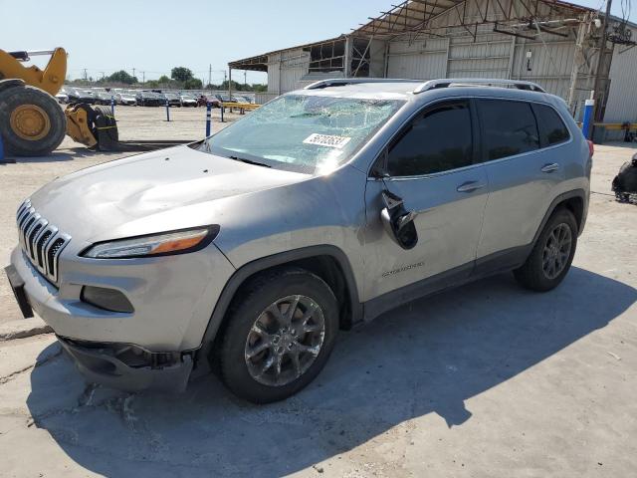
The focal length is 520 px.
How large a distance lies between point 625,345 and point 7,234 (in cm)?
591

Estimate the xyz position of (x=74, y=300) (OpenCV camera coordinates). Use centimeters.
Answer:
(-114, 29, 245)

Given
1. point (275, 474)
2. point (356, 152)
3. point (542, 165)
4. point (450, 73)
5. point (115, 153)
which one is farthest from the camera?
point (450, 73)

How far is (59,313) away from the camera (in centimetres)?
245

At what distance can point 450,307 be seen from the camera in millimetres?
4359

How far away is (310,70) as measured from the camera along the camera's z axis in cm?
3531

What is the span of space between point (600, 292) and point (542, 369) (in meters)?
1.83

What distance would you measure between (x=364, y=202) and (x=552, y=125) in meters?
2.37

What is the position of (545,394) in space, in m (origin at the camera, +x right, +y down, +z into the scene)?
(1.36, 0.93, 3.14)

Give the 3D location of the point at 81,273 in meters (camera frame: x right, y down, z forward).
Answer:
(-1.08, 0.16, 2.39)

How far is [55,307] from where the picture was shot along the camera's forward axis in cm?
247

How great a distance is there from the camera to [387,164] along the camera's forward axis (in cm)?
319

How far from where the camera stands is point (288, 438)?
266 cm

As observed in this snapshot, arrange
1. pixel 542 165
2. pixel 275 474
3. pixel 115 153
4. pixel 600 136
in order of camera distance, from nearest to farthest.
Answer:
pixel 275 474 → pixel 542 165 → pixel 115 153 → pixel 600 136

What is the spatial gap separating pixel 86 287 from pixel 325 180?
1343mm

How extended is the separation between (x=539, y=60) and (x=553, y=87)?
150 centimetres

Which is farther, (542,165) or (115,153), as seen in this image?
(115,153)

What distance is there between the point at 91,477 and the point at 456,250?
256 cm

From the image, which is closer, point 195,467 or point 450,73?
point 195,467

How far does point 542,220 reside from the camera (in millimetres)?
4348

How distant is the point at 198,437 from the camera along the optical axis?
264 cm

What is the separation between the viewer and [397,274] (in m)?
3.29

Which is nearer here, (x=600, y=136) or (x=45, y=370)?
(x=45, y=370)
